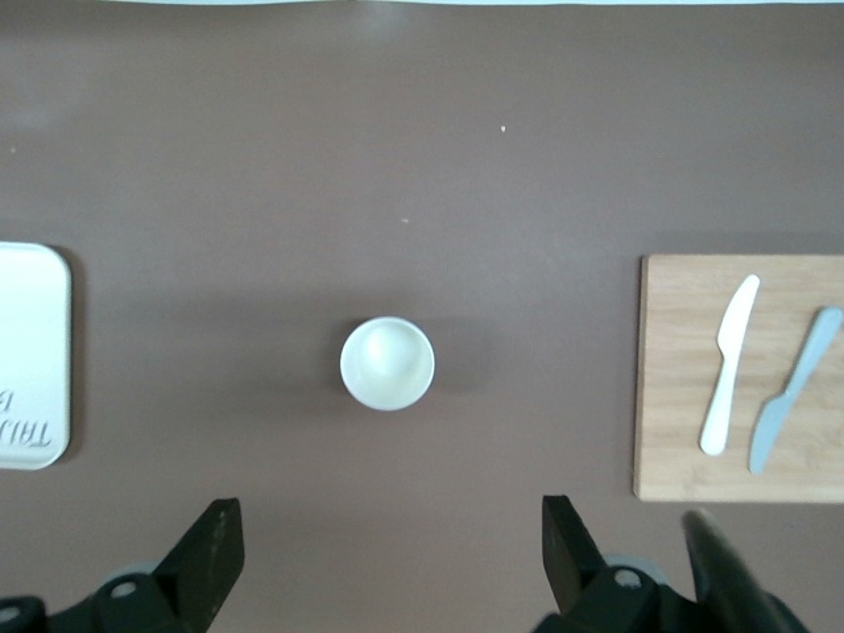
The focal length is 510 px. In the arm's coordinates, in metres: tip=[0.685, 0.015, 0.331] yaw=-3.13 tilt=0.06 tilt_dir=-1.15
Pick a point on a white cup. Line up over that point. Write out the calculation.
White cup: at (388, 355)
Spot straight below the gripper: (418, 369)
Gap right in the image ≈ -0.027 m
Gap up in the image ≈ 0.010 m
Image right, in the arm's axes = (cos(yaw), sin(yaw)) = (cos(-3.13), sin(-3.13)) = (-1.000, -0.012)
Image up, in the arm's axes = (-sin(yaw), cos(yaw)) = (0.012, -1.000)
Move = gap right · image right + gap up · image up = -0.027 · (-1.000, -0.012) + 0.010 · (0.012, -1.000) = (0.027, -0.010) m
New position = tip + move = (0.685, 0.015) + (0.027, -0.010) = (0.712, 0.005) m
Distance to move = √(0.027² + (-0.010)²) = 0.029 m
Already lined up (within 0.02 m)? 0.029 ≥ 0.02, so no
